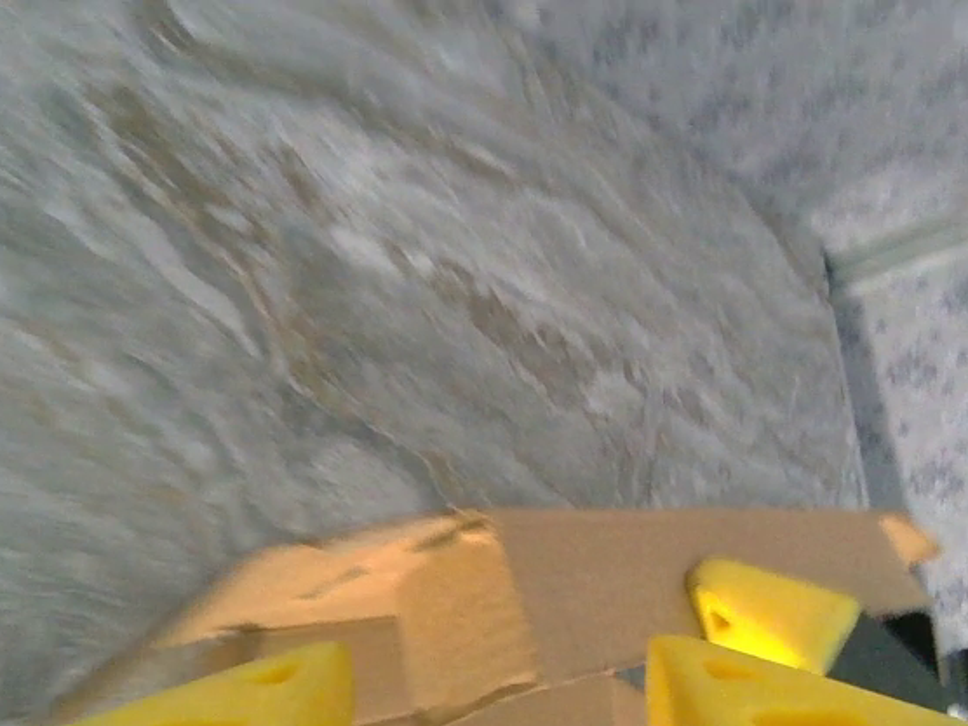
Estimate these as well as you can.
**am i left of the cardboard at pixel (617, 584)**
yep

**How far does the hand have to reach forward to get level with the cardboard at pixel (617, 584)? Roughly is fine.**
roughly 2 inches

